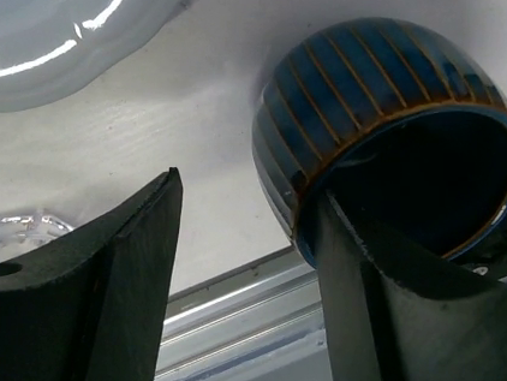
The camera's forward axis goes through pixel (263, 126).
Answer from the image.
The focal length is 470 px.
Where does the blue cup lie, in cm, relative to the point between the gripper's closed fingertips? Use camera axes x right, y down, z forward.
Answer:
(3.6, -2.1, -2.5)
